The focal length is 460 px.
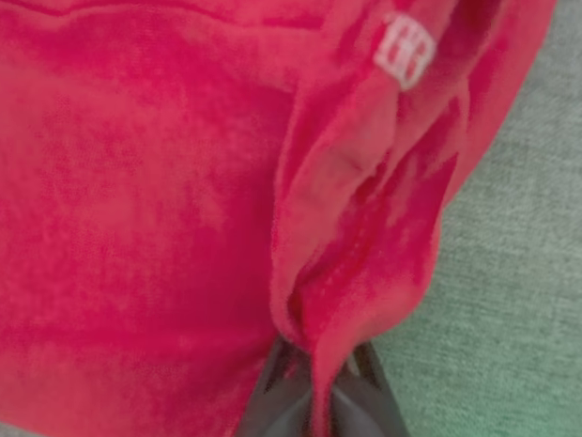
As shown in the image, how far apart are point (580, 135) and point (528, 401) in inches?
2.21

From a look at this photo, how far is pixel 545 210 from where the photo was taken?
0.305 feet

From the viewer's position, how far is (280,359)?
3.19 inches

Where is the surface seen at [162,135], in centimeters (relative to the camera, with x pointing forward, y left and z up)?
(9.2, 2.5, 1.6)

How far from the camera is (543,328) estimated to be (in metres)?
0.091

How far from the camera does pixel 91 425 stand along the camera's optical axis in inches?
3.59

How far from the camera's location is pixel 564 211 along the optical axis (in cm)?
9.3

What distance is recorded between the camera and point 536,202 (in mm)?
93

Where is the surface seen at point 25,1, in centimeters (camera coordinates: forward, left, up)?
(9.7, 5.4, 4.4)

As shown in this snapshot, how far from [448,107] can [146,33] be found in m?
0.061

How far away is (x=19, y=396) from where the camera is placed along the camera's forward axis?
92 millimetres

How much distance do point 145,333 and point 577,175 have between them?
9.4cm

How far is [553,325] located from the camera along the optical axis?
9.1 centimetres

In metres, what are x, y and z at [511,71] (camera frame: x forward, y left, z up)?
(0.091, -0.044, 0.029)

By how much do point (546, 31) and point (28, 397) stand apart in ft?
0.416

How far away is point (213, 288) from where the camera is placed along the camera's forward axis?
0.091 m

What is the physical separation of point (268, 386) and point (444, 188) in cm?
4.8

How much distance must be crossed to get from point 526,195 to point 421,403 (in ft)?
0.156
